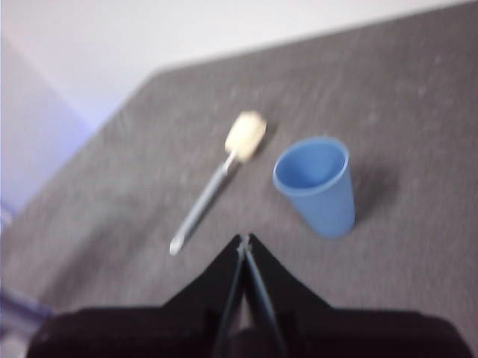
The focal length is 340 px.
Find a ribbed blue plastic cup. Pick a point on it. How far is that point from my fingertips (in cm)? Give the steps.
Where the fingertips would meet: at (244, 242), depth ≈ 13.4 cm
Ribbed blue plastic cup: at (311, 174), depth ≈ 41.9 cm
Forward = object depth - fingertip depth = 41.9 - 13.4 = 28.5 cm
Right of the fingertips ≈ 8.2 cm
Down from the fingertips ≈ -3.0 cm
Straight-line distance = √(forward² + right² + down²) = √(28.5² + 8.2² + (-3.0)²) = 29.8 cm
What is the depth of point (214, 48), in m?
0.95
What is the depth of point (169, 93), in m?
0.93
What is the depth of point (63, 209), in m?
0.74
